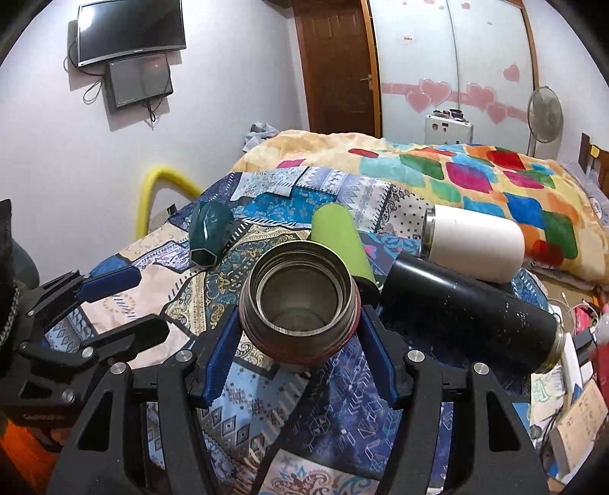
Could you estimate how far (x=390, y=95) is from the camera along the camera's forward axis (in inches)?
61.34

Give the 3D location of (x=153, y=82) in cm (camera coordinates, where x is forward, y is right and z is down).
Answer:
(84.4, -77.7, -92.0)

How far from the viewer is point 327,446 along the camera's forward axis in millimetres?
131

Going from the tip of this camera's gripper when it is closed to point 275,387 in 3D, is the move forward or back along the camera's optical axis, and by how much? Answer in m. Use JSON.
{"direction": "forward", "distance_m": 0.051}

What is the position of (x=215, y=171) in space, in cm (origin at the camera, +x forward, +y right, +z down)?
(156.9, -59.4, -59.2)

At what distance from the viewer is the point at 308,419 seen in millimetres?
152

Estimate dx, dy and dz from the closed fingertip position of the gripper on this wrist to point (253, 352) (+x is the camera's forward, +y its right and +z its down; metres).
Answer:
(0.082, -0.044, 0.059)

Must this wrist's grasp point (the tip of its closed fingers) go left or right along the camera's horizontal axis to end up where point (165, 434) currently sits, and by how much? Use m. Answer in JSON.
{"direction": "left", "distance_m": 0.035}

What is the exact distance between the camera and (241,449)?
0.13 meters

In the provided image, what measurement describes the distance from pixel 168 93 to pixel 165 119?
0.17 meters

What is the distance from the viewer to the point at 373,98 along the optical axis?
5.292 ft

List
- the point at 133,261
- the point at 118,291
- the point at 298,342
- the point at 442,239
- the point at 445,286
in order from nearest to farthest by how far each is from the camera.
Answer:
1. the point at 298,342
2. the point at 118,291
3. the point at 445,286
4. the point at 442,239
5. the point at 133,261

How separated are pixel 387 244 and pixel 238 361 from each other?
0.25 meters

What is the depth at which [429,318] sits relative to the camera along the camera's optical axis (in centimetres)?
17.8

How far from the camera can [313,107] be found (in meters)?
2.45

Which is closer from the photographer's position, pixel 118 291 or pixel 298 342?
pixel 298 342

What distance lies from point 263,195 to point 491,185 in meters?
0.71

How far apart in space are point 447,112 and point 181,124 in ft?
6.11

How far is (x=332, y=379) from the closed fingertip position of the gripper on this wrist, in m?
0.09

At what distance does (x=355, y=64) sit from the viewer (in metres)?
1.90

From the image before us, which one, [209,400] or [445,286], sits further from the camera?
[445,286]

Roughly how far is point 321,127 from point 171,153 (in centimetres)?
196.8

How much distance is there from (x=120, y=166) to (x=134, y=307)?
3.518ft

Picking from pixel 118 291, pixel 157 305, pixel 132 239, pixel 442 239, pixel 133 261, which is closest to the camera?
pixel 118 291

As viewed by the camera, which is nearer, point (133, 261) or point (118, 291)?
point (118, 291)

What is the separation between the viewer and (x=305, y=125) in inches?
103.79

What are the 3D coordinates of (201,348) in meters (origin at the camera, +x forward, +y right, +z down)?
(0.079, -0.036, 0.036)
